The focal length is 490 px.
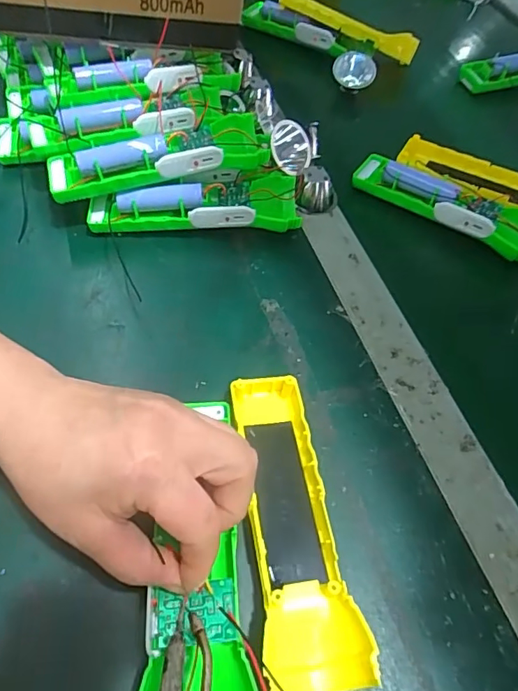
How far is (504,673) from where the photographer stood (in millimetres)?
253

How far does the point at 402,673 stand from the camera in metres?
0.249

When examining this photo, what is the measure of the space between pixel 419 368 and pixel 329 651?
186 mm

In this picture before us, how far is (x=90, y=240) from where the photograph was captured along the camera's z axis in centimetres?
38.8

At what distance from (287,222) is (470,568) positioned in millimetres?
262

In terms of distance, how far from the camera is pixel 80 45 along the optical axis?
0.419 metres

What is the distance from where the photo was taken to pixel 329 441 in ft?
1.026

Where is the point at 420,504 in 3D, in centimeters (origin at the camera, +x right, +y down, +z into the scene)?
(9.6, 9.4, 29.6)

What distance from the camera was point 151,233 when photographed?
0.394 meters

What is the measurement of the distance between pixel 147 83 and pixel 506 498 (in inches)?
16.35

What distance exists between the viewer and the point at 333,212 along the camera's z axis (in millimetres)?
429

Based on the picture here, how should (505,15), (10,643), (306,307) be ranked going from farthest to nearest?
(505,15), (306,307), (10,643)

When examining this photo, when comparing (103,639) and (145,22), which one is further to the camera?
(145,22)

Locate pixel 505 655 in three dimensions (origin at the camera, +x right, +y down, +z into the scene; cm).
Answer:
(12.7, 15.9, 25.8)

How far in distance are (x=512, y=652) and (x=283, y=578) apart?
0.124 meters

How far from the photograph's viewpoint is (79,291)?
360mm

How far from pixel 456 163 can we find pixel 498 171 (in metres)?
0.039

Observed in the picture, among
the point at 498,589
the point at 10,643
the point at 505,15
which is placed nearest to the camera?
the point at 10,643

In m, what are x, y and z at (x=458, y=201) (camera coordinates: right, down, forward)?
(0.168, -0.122, 0.417)

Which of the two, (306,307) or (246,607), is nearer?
(246,607)

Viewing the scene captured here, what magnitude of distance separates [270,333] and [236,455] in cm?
14.7

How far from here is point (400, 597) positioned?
26.6 centimetres

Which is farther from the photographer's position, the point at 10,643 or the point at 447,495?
the point at 447,495
